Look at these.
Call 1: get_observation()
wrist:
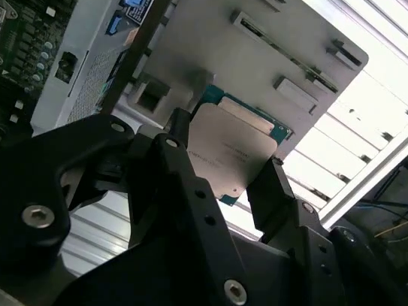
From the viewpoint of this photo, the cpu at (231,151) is 14 cm away.
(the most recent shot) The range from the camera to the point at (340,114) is 38 cm.
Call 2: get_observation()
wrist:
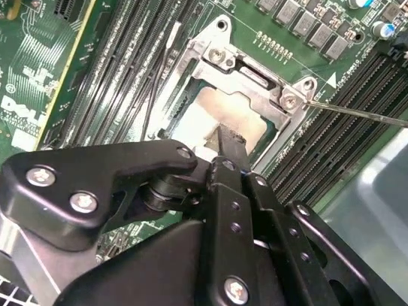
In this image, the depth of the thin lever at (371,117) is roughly 12 cm.
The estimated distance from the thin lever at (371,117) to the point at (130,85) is 12 cm.
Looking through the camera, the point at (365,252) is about 16 cm away.
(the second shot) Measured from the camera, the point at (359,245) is 16 cm away.
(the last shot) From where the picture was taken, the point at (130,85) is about 16 cm away.
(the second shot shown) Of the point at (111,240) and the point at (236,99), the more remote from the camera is the point at (111,240).
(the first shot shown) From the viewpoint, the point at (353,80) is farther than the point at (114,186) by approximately 26 cm.
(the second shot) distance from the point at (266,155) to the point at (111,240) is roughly 12 cm
